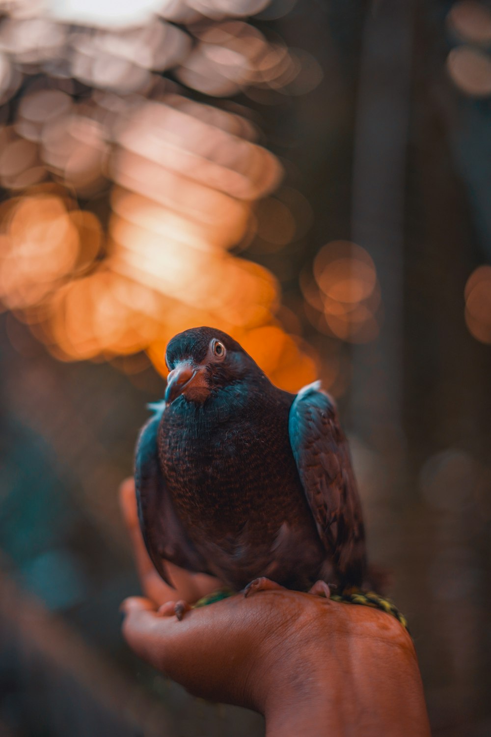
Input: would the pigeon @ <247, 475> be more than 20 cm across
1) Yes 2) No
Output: 2
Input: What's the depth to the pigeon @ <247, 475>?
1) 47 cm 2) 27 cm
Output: 2
